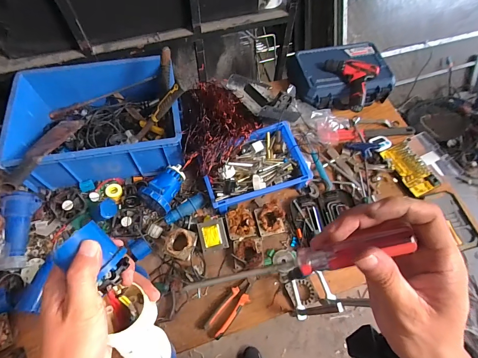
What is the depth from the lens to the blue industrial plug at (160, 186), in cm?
84.5
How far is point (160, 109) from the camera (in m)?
0.842
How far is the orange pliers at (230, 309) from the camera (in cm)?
75.1
